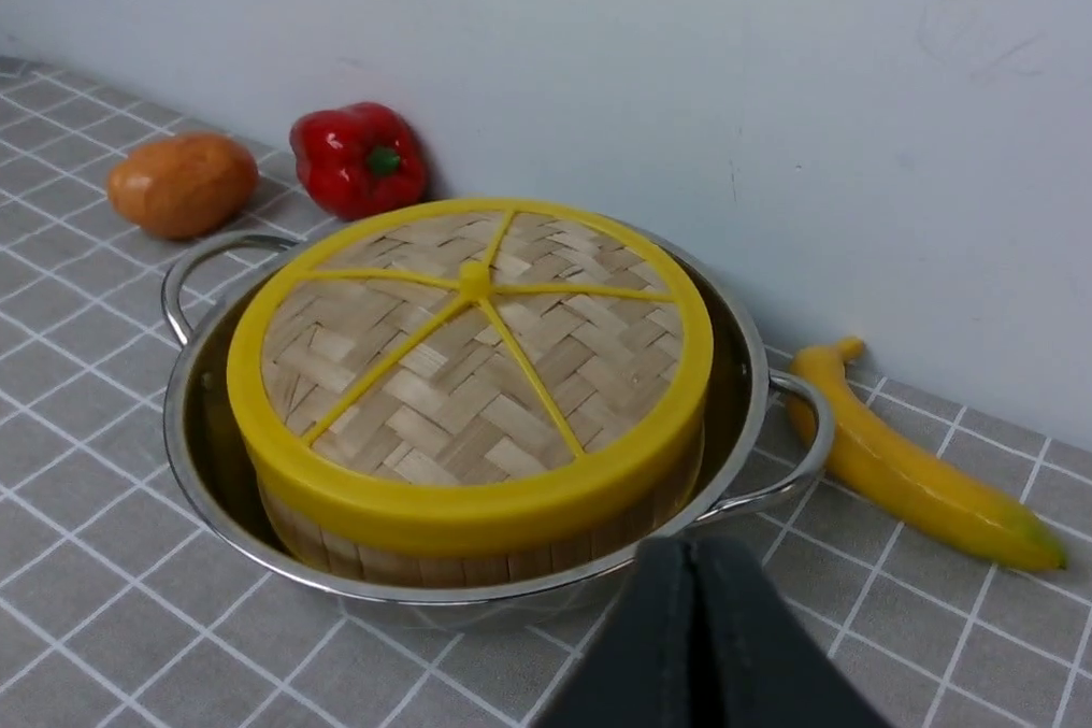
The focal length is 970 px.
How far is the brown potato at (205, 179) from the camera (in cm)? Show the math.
True span ≈ 9.3 cm
Edges: (113, 206), (256, 165)
Span in the image = √((256 - 113)² + (206 - 165)²) = 149 px
Depth = focal length × true span / span in the image = 970 × 9.3 / 149 = 60.5 cm
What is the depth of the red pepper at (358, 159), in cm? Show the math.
True span ≈ 8.1 cm
Edges: (298, 176), (417, 144)
Span in the image = √((417 - 298)² + (176 - 144)²) = 123 px
Depth = focal length × true span / span in the image = 970 × 8.1 / 123 = 63.9 cm
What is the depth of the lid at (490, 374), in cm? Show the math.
True span ≈ 21.1 cm
Edges: (232, 401), (712, 351)
Span in the image = √((712 - 232)² + (401 - 351)²) = 483 px
Depth = focal length × true span / span in the image = 970 × 21.1 / 483 = 42.4 cm
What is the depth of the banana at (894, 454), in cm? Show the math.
True span ≈ 15.6 cm
Edges: (795, 356), (1006, 566)
Span in the image = √((1006 - 795)² + (566 - 356)²) = 298 px
Depth = focal length × true span / span in the image = 970 × 15.6 / 298 = 50.8 cm
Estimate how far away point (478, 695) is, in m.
0.408
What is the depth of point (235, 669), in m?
0.412
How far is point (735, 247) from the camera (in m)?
0.594
